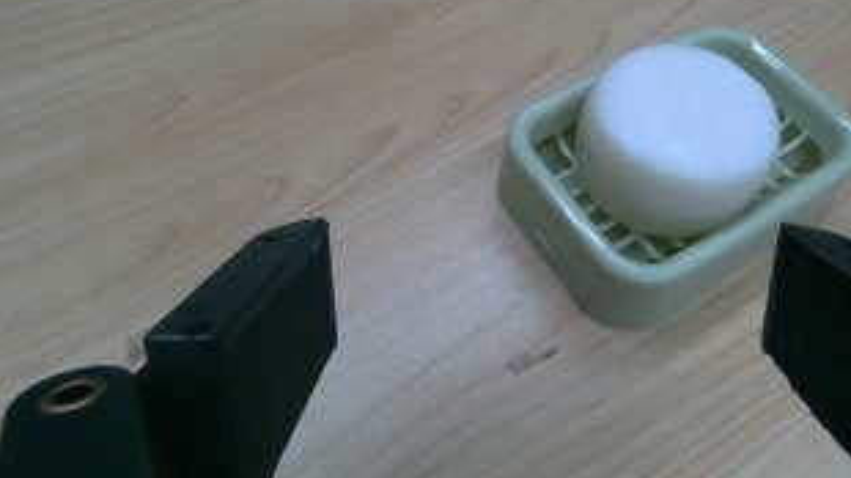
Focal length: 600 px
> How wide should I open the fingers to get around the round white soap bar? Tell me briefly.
Best guess: 0.062 meters.
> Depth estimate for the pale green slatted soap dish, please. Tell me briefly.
Estimated at 0.184 meters.
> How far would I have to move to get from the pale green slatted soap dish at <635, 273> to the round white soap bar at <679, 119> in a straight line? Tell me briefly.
It comes to 0.052 meters.
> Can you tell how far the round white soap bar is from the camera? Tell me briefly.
Around 0.191 meters.
